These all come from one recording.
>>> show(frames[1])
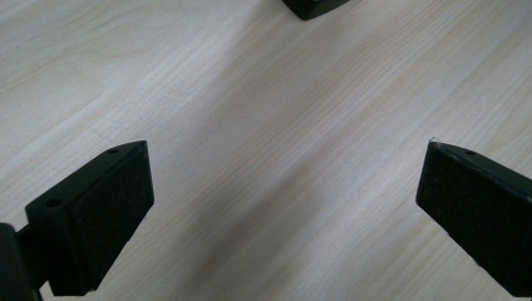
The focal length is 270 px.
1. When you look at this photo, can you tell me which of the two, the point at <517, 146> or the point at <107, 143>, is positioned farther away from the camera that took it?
The point at <517, 146>
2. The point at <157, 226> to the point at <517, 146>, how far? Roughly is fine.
21 cm
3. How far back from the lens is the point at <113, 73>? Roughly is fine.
14 cm
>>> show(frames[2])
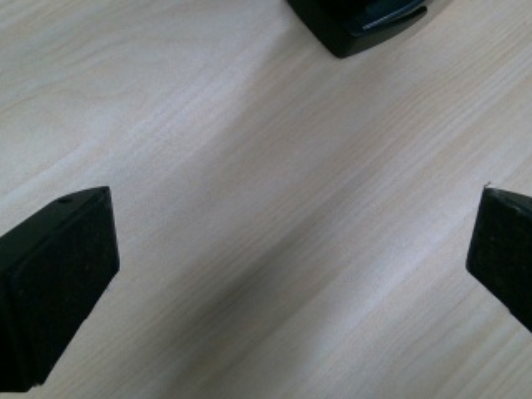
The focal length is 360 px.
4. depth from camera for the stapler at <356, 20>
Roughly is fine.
15 cm
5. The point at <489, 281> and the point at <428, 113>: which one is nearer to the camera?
The point at <489, 281>
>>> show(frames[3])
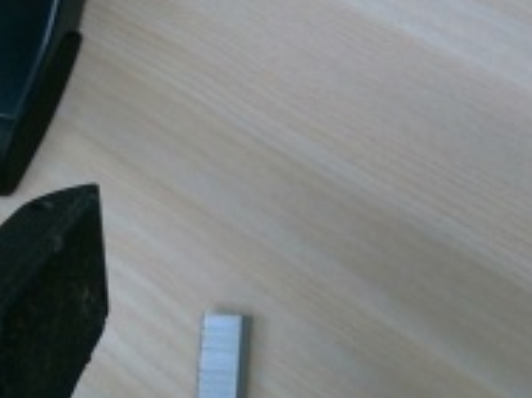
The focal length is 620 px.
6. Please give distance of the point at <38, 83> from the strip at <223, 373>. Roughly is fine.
11 cm
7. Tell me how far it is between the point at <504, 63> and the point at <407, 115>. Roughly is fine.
3 cm
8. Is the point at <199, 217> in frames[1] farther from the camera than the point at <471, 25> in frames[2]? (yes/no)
No
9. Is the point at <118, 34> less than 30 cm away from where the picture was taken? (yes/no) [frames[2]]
Yes
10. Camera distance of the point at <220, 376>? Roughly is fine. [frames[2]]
13 cm
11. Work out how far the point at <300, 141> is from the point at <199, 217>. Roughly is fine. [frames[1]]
6 cm
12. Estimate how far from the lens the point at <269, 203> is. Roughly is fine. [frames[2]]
15 cm
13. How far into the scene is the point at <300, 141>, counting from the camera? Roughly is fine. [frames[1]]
14 cm
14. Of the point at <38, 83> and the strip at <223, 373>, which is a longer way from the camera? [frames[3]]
The point at <38, 83>
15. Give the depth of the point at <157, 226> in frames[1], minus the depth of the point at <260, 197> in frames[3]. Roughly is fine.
-7 cm
